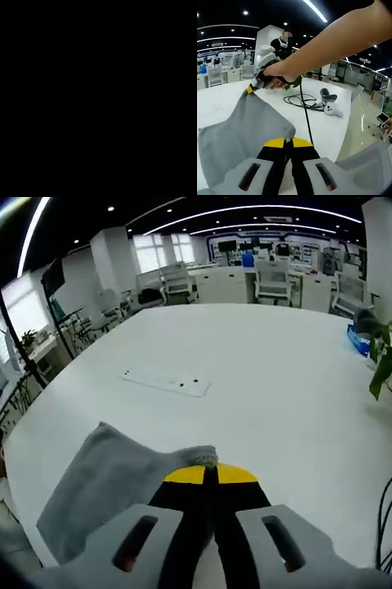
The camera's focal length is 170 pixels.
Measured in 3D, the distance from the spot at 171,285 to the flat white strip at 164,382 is 268.5 centimetres.
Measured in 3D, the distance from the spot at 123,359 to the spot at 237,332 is 40.8 centimetres.
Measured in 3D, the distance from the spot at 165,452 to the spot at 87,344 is 341.0 centimetres.
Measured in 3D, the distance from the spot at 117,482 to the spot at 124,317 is 362.7 centimetres.
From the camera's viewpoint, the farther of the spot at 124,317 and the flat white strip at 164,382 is the spot at 124,317.
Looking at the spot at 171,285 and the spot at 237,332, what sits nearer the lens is the spot at 237,332.
